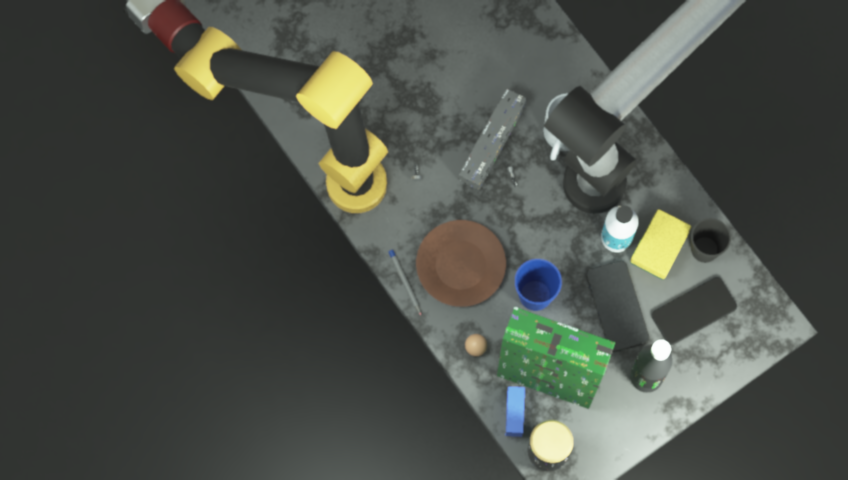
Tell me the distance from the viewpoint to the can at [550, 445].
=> About 3.27 metres.
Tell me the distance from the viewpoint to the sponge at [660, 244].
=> About 3.45 metres.
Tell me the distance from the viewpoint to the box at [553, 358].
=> About 3.12 metres.
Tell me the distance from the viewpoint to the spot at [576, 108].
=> About 2.98 metres.
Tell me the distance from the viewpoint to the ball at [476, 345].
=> About 3.40 metres.
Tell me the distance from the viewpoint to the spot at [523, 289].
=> About 3.46 metres.
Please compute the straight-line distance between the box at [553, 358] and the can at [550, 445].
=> About 0.22 metres.
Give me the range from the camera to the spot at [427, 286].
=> About 3.45 metres.
